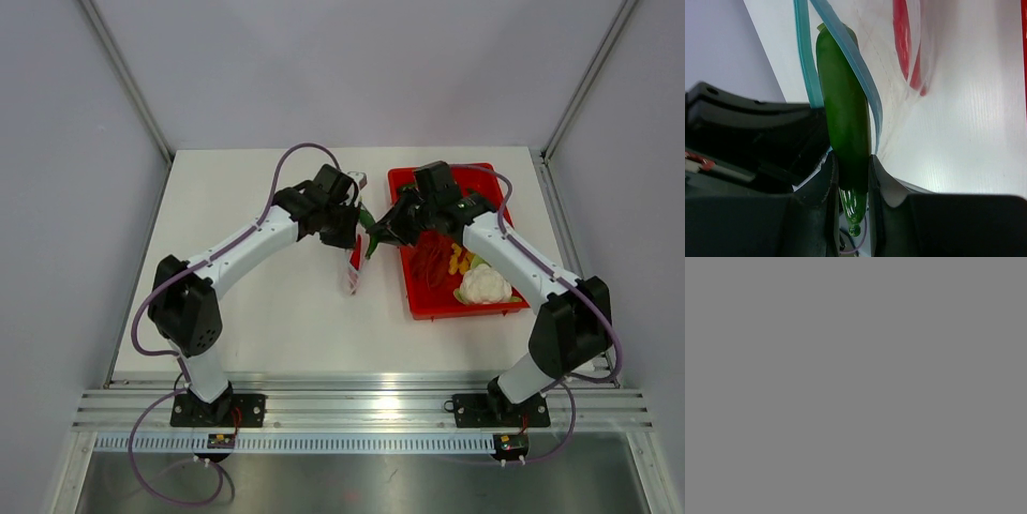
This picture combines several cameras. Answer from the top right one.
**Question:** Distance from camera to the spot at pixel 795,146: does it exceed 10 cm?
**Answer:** Yes

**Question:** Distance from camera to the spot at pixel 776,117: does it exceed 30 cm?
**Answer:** No

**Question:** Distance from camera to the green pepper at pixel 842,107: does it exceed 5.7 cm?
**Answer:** Yes

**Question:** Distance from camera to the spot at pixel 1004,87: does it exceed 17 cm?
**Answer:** Yes

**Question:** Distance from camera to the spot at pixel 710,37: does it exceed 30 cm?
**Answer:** Yes

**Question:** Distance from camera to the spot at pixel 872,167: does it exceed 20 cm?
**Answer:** No

